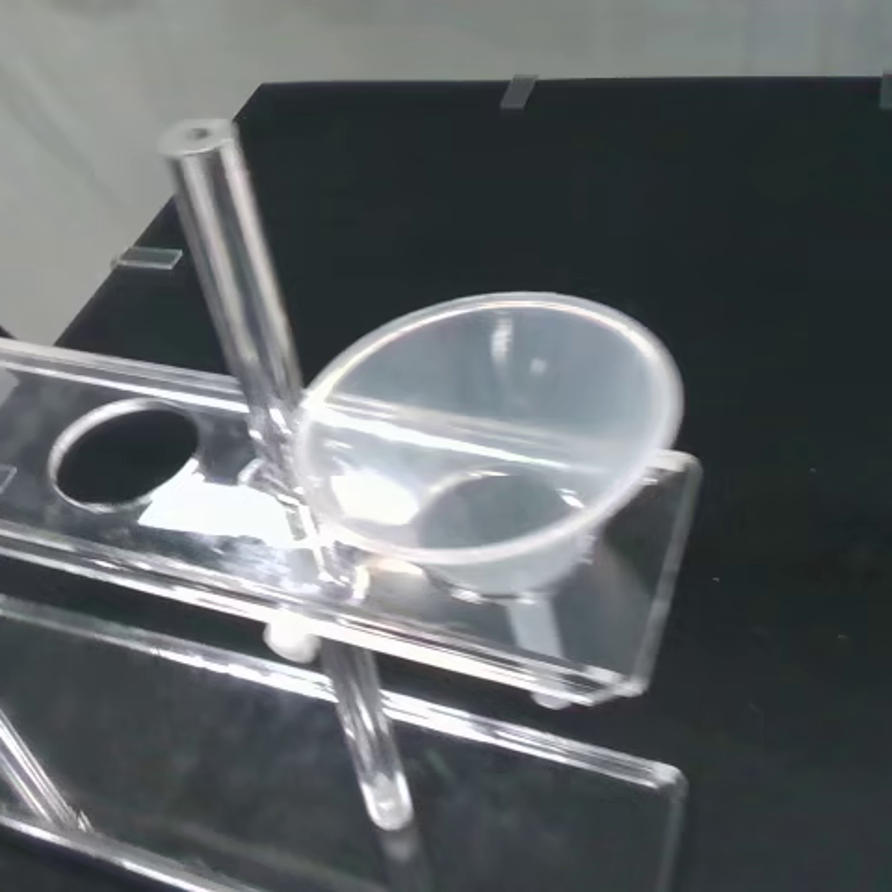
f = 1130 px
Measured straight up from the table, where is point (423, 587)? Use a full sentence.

Point (423, 587) is 179 mm above the table.

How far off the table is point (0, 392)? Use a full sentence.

Point (0, 392) is 175 mm above the table.

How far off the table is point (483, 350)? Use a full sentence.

Point (483, 350) is 207 mm above the table.

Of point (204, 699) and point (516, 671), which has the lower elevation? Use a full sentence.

The one that's lower is point (204, 699).

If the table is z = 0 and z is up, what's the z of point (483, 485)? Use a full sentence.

Relative to the table, the height of point (483, 485) is 177 mm.

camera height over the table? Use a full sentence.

The camera is 391 mm above the table.

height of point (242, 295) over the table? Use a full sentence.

Measured up from the table, point (242, 295) is at 245 mm.

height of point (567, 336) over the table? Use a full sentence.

Relative to the table, the height of point (567, 336) is 214 mm.

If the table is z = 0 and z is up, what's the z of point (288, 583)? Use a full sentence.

Point (288, 583) is 178 mm above the table.

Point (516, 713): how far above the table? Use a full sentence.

Point (516, 713) is 0 mm above the table.

